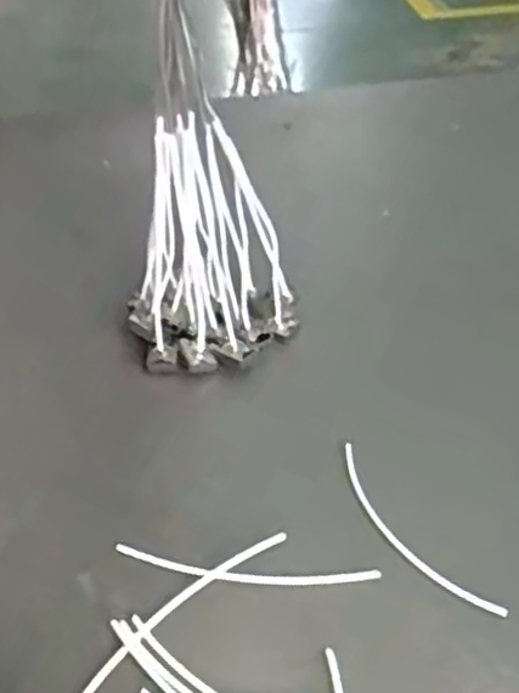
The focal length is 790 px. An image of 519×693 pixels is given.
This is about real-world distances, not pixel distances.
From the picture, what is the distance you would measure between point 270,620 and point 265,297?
33.7 centimetres

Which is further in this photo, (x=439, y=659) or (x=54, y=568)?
(x=54, y=568)

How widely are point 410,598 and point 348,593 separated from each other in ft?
0.14

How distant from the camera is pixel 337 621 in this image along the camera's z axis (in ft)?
1.67

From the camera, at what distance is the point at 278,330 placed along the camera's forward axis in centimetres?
75.9

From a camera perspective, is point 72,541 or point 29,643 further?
point 72,541

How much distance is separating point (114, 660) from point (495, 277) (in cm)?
75.9

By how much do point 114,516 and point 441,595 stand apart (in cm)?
24.5

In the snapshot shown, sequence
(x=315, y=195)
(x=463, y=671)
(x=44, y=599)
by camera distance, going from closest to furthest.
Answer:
(x=463, y=671) → (x=44, y=599) → (x=315, y=195)

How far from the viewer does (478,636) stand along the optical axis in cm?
50.4

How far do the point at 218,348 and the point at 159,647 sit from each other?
292mm

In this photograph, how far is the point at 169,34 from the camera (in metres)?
0.58

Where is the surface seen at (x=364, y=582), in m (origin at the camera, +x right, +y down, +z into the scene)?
(0.072, 0.164, 0.535)

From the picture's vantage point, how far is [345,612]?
516 mm

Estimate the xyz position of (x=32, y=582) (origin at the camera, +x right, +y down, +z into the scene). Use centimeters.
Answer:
(-16.4, 17.1, 54.8)

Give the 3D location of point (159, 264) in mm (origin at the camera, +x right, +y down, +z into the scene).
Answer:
(-92, -73, 726)

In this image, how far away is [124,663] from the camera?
486mm

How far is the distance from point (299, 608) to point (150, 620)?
0.10 m

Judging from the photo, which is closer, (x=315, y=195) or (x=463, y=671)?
(x=463, y=671)

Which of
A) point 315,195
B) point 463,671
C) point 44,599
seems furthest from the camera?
point 315,195

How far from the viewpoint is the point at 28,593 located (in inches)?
21.33

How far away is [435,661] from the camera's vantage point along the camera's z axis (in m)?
0.49

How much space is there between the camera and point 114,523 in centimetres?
58.2
